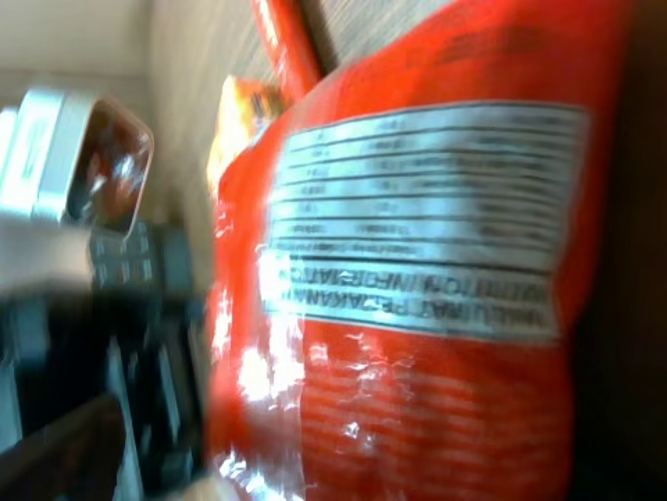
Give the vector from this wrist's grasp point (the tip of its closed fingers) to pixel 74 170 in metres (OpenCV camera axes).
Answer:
(-0.076, -0.060, 0.041)

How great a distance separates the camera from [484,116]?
66mm

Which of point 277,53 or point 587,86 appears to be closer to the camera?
point 587,86

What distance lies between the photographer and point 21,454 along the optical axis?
0.064 m

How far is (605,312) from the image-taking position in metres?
0.076

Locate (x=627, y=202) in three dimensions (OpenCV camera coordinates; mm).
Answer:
(45, -7, 71)

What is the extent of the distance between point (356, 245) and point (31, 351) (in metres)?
0.090

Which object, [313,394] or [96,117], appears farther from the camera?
[96,117]

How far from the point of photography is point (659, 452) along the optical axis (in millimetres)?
71

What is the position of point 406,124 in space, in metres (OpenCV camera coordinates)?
(0.011, -0.020, 0.072)

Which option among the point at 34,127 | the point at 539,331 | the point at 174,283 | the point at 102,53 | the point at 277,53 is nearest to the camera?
the point at 539,331

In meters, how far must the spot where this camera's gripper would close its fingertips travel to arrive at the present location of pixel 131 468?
0.063

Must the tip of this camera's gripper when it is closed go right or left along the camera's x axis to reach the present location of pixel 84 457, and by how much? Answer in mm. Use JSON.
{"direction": "left", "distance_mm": 39}

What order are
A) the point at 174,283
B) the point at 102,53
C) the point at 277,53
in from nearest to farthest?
1. the point at 277,53
2. the point at 174,283
3. the point at 102,53

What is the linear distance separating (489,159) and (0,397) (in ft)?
0.402

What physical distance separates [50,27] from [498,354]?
75.9cm

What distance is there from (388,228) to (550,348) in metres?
0.029

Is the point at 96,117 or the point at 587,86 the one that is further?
the point at 96,117

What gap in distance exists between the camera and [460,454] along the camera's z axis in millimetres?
63

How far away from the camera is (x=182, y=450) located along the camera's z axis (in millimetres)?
128

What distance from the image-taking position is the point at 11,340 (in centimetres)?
10.8

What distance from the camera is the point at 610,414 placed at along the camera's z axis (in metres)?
0.077

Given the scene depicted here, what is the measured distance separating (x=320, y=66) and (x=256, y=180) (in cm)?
7.8

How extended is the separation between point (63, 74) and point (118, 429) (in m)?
0.824

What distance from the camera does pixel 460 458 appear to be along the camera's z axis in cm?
6.3

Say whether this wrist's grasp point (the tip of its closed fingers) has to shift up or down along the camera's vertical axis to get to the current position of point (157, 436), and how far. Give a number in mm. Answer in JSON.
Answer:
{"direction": "down", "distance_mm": 19}

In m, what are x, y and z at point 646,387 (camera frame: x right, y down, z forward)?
(0.048, 0.021, 0.071)
